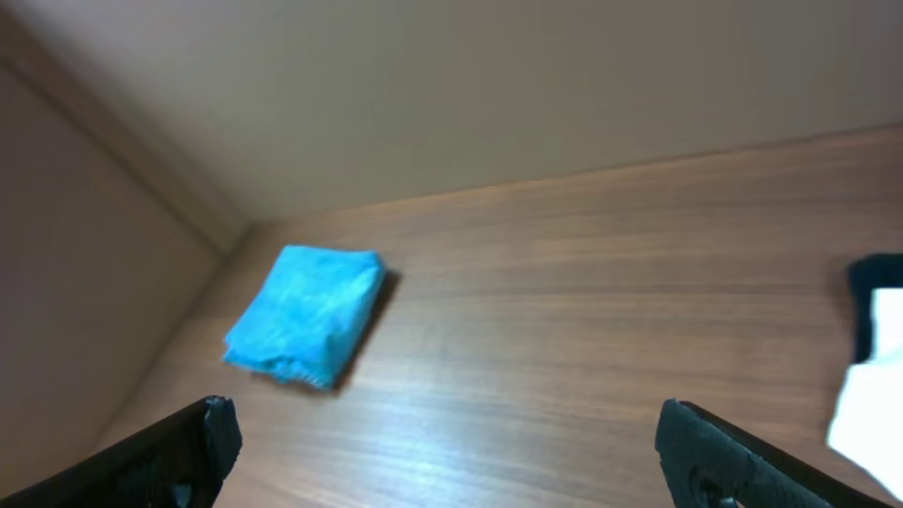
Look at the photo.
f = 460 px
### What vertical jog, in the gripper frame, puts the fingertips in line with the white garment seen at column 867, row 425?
down 7.9 inches

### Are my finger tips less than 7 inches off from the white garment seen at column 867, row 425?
nope

